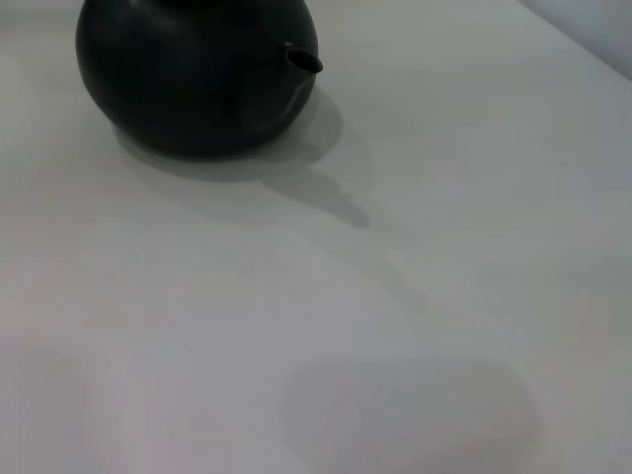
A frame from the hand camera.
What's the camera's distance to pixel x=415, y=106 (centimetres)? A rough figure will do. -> 40 centimetres
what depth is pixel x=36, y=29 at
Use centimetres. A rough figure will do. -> 43 centimetres
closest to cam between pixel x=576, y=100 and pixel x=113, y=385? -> pixel x=113, y=385
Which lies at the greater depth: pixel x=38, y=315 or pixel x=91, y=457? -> pixel x=38, y=315
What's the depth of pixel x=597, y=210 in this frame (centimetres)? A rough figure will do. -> 34 centimetres
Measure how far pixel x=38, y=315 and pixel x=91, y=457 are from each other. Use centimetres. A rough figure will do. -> 7 centimetres
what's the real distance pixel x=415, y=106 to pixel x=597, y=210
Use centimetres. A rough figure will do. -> 13 centimetres
